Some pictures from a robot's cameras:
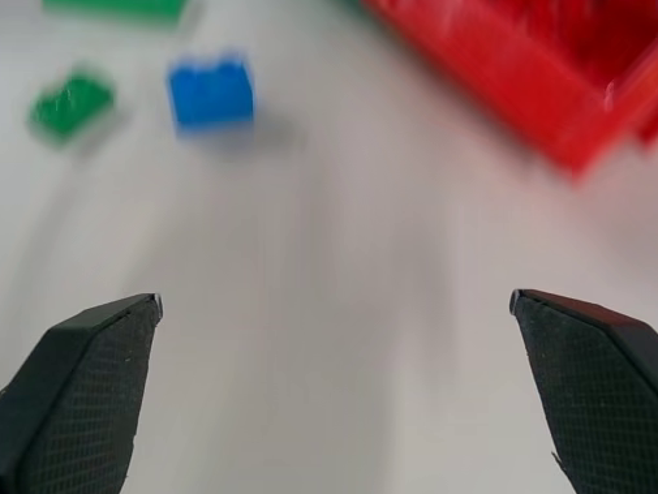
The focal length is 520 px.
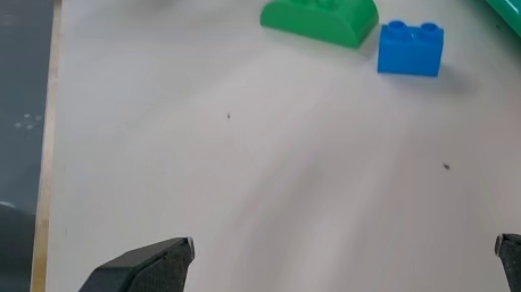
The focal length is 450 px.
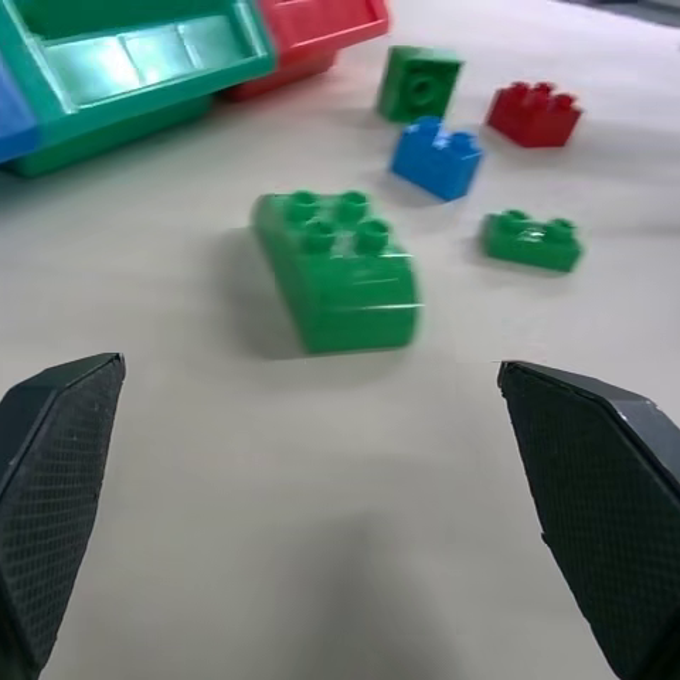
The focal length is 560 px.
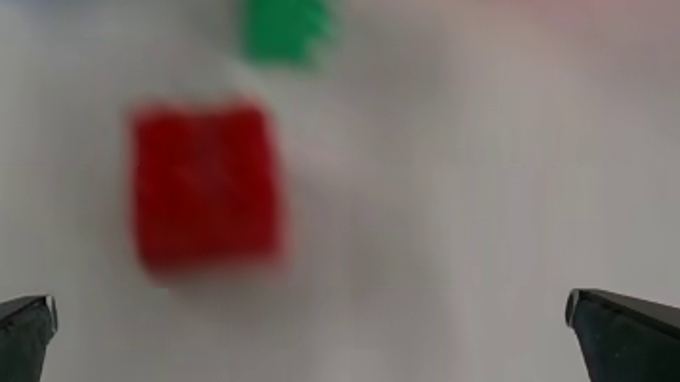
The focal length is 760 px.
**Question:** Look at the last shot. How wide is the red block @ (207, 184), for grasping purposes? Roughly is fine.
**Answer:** 3 centimetres

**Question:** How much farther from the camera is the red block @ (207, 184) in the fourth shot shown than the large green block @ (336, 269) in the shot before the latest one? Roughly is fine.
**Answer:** 3 centimetres

